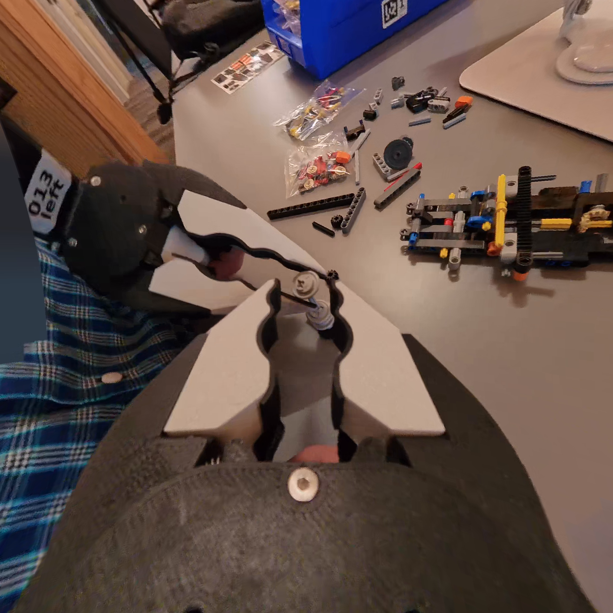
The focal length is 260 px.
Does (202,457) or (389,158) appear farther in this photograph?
(389,158)

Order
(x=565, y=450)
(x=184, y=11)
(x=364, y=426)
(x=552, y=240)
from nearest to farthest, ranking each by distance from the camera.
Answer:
(x=364, y=426) < (x=565, y=450) < (x=552, y=240) < (x=184, y=11)

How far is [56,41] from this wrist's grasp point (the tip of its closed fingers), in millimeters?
823

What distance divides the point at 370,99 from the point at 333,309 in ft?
1.219

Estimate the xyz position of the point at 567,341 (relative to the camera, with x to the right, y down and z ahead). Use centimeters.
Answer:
(16.1, 2.2, 15.9)

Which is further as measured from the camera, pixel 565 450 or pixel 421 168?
pixel 421 168

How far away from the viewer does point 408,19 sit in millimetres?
403

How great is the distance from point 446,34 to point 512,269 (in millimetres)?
406

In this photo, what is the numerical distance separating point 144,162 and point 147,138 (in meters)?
0.761

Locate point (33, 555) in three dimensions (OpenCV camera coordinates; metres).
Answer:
(-0.116, 0.106, 0.109)

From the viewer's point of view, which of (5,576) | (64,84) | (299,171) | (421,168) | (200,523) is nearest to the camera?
(200,523)

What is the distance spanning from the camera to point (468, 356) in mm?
173

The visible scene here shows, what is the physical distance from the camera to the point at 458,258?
0.637 ft

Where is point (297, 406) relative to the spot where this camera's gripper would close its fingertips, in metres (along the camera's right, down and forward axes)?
(-0.007, 0.091, 0.044)

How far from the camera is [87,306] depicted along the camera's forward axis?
197 millimetres

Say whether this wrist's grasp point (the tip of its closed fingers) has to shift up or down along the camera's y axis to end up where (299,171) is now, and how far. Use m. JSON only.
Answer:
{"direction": "up", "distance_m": 0.155}

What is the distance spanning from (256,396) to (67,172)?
0.584 ft

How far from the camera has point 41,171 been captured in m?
0.130

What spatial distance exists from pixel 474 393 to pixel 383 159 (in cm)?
25.3

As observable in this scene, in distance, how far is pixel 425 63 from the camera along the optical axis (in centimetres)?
34.7

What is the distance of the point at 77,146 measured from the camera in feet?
1.935

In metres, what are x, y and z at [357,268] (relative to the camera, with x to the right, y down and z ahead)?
(0.047, -0.035, 0.236)

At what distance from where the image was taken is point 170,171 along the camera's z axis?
0.161 meters

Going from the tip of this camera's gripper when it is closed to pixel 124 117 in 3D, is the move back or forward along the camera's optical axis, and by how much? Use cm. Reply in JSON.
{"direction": "forward", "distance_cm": 49.9}

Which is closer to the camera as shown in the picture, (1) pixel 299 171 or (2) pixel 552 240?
(2) pixel 552 240

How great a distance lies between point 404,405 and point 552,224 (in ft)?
0.680

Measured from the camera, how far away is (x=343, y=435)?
0.176 meters
